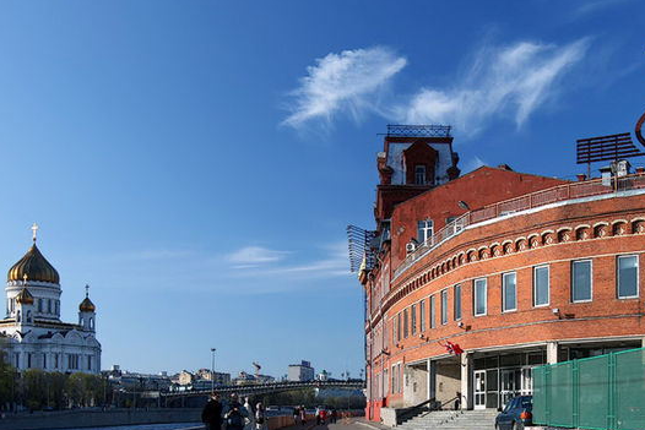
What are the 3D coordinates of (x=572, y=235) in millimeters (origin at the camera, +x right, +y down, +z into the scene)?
(11154, 926, 39993)

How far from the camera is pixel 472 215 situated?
4771 cm

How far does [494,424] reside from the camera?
35.8 metres

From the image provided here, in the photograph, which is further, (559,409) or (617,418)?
(559,409)

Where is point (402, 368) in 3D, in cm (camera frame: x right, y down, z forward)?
(560, 1069, 6303)

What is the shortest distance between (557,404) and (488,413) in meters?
18.4

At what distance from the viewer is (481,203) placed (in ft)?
193

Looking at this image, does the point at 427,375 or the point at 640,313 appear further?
the point at 427,375

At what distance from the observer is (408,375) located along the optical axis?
61734 millimetres

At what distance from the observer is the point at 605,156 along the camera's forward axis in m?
52.0

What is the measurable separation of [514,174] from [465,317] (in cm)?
1530

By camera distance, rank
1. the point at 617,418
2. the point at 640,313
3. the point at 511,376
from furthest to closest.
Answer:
the point at 511,376 > the point at 640,313 > the point at 617,418

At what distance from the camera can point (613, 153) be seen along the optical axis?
2032 inches

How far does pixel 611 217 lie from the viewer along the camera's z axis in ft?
127

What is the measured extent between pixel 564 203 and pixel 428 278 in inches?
605

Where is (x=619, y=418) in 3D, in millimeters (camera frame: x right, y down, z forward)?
(6698, 4594, 19942)

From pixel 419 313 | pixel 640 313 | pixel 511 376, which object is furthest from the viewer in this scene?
pixel 419 313

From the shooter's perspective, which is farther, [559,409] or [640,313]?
[640,313]

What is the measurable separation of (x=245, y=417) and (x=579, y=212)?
17018mm

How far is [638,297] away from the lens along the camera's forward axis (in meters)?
37.8

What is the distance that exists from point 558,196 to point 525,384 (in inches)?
399

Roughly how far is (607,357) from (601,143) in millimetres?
33162

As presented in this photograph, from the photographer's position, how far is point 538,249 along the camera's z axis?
41.4m
